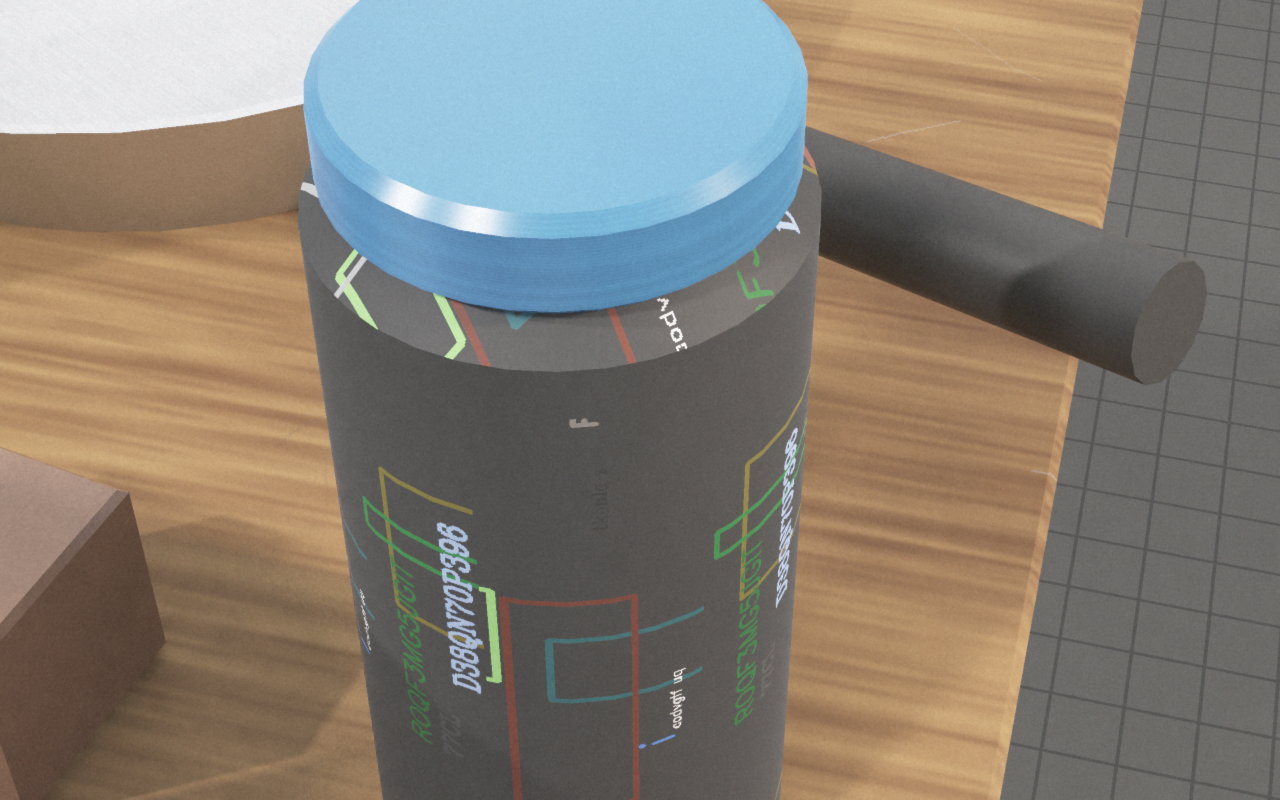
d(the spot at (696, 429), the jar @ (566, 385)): 2 centimeters
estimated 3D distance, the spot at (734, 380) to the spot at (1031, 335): 12 centimeters
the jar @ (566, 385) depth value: 25 centimeters
